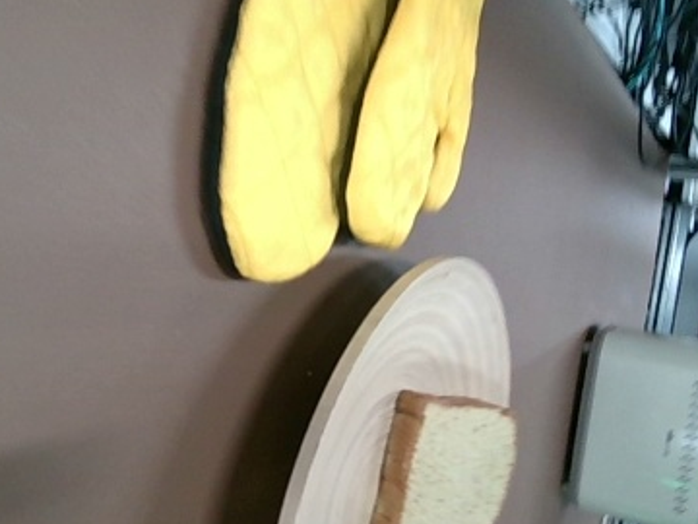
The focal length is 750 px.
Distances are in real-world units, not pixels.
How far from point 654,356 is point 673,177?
680 millimetres

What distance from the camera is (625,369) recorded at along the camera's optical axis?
979 mm

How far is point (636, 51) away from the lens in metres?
1.050

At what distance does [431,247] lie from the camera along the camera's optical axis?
0.501 metres

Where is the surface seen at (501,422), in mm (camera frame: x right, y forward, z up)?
(97, 485, -103)

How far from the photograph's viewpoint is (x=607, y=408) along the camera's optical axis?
3.206 feet

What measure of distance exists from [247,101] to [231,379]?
0.390 feet

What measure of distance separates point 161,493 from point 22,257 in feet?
0.389

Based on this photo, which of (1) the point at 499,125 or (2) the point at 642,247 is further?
(2) the point at 642,247

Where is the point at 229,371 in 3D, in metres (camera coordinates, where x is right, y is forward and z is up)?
(-0.051, 0.321, -0.047)

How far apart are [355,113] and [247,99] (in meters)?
0.075

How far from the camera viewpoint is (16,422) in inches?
8.93

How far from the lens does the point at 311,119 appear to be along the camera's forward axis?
31.3 centimetres

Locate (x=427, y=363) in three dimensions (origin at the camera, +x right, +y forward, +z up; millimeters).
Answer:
(44, 424, -57)

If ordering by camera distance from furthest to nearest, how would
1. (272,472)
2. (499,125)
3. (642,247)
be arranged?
(642,247) → (499,125) → (272,472)

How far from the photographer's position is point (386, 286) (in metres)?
0.449

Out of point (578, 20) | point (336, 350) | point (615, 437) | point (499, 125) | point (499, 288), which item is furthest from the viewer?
point (615, 437)

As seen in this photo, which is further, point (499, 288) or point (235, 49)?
point (499, 288)

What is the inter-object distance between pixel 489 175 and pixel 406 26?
27.5 centimetres

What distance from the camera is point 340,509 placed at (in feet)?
1.216

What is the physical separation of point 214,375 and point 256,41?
5.32 inches

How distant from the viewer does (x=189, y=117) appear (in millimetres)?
277

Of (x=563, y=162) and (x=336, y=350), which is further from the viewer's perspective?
(x=563, y=162)
